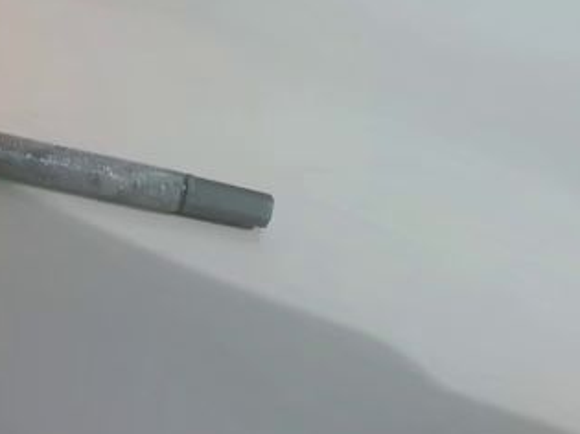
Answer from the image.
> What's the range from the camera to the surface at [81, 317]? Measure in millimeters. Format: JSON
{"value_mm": 334}
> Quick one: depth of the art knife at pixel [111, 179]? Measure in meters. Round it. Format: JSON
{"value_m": 0.37}
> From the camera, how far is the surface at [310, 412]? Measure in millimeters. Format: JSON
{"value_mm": 339}
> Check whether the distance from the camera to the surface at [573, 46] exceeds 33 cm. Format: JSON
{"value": true}
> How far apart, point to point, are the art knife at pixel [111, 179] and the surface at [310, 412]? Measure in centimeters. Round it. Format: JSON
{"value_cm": 10}
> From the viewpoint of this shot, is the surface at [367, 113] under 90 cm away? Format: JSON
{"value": true}
